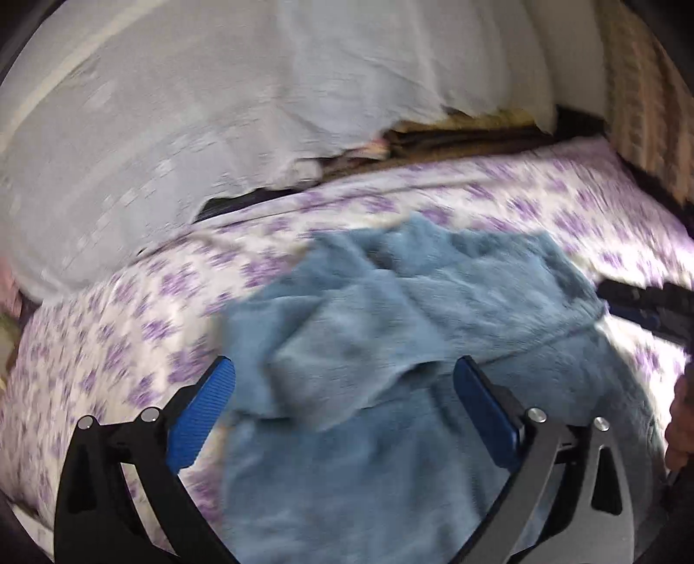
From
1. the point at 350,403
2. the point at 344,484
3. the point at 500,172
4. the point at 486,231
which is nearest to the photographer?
the point at 344,484

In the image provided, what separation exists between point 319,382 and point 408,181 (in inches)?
12.53

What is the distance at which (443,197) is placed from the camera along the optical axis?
355mm

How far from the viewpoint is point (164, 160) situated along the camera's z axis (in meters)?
0.443

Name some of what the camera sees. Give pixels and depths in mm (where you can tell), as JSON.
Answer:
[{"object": "white lace cover", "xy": [217, 109]}, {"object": "small blue fleece jacket", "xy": [391, 330], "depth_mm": 200}, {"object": "purple-flowered bedsheet", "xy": [130, 330], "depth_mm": 303}]

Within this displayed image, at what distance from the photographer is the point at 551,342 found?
0.166m

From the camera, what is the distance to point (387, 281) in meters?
0.241

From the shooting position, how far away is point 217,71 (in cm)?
36.5

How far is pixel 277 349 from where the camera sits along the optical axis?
21.8 cm

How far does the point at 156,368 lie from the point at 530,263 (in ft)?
1.451

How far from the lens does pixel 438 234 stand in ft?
1.020

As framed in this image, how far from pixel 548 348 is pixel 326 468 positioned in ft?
0.630

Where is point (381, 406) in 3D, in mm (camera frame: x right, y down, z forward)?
(27, 89, 176)

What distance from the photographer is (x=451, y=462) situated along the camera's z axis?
0.128 meters

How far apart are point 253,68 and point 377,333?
1.760 ft

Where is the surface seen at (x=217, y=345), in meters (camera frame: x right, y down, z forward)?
(-0.144, 0.071, 0.274)

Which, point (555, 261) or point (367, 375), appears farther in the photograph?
point (555, 261)

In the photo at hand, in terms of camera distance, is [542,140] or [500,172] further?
[542,140]
